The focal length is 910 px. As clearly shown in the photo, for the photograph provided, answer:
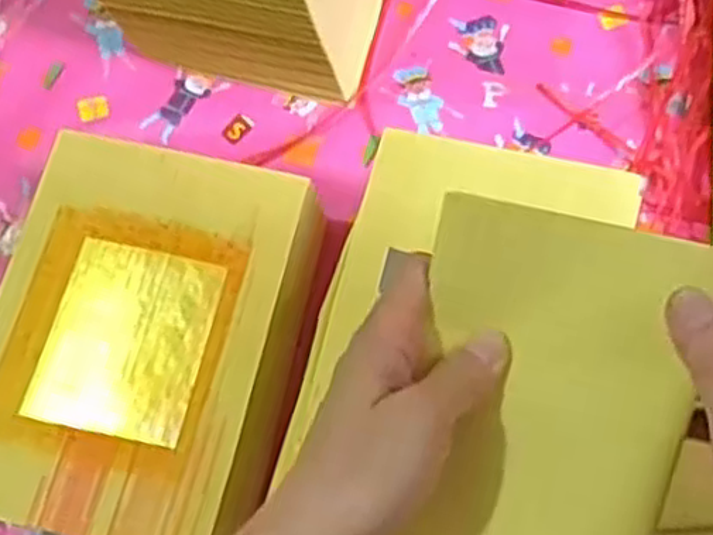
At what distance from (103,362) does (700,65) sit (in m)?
0.447

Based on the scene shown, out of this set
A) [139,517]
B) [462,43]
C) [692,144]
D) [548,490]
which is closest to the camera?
[548,490]

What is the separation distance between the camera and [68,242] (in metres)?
0.558

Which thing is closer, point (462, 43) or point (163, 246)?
point (163, 246)

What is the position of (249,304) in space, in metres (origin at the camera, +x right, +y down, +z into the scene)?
(-0.062, 0.021, 0.542)

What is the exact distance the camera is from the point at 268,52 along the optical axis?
620mm

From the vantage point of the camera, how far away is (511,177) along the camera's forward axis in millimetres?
518

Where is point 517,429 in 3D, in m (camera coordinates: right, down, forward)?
(0.064, 0.064, 0.356)

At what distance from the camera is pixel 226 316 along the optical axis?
0.542 m

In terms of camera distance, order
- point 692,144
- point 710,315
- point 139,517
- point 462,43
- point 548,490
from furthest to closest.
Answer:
point 462,43 → point 692,144 → point 139,517 → point 548,490 → point 710,315

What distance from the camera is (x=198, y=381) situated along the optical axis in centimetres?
53.0

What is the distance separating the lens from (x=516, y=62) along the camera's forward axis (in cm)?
66.8

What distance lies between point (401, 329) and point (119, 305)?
25.4cm

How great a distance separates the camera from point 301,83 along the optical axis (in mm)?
652

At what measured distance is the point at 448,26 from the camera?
0.677 metres

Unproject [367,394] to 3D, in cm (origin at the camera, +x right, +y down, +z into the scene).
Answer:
(0.4, 4.5, 32.3)

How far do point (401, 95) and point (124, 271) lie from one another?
0.797 feet

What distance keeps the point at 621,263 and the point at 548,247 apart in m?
0.029

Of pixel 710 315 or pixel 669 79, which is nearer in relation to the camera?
pixel 710 315

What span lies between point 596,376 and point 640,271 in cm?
4.4

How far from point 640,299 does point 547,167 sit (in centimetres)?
19.0

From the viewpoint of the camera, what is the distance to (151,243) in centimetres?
55.4

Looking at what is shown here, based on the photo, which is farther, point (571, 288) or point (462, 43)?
point (462, 43)
